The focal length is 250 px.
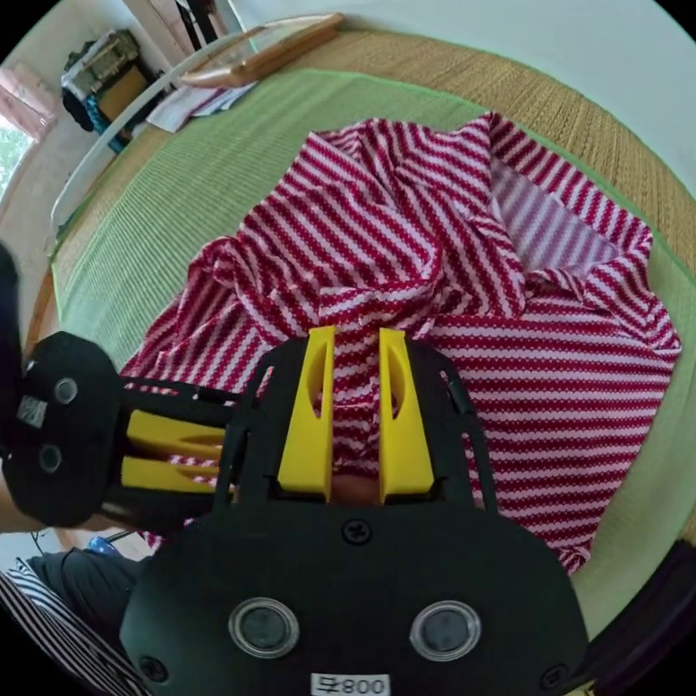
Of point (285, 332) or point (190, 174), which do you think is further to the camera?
point (190, 174)

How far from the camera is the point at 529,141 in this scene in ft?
0.631

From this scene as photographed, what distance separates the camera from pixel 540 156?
0.200 metres

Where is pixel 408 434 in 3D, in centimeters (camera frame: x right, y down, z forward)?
(1.8, 2.6, 7.3)

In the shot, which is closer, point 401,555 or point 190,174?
point 401,555

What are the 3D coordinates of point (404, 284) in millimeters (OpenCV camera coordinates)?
(49, -54, 209)

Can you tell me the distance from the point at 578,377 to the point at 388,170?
0.291 m

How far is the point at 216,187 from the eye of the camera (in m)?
0.306

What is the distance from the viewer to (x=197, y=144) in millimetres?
352

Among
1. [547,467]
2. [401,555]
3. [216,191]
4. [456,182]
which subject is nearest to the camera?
[401,555]

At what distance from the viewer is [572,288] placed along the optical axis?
18.3cm

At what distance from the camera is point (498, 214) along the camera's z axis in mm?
210

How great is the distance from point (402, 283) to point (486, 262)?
0.086 metres

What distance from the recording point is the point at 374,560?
0.041 meters

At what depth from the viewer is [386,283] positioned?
0.223 metres

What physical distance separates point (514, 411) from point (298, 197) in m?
0.313

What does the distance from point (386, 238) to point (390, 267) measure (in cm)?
3.1

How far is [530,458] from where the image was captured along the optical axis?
0.177 metres

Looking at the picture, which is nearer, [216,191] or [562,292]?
[562,292]

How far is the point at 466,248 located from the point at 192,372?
0.321 meters

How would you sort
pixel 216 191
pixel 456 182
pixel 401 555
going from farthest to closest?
pixel 216 191 → pixel 456 182 → pixel 401 555

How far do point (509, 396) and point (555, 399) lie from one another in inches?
1.94

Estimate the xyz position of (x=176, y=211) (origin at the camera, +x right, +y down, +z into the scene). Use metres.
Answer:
(-0.281, -0.218, 0.318)
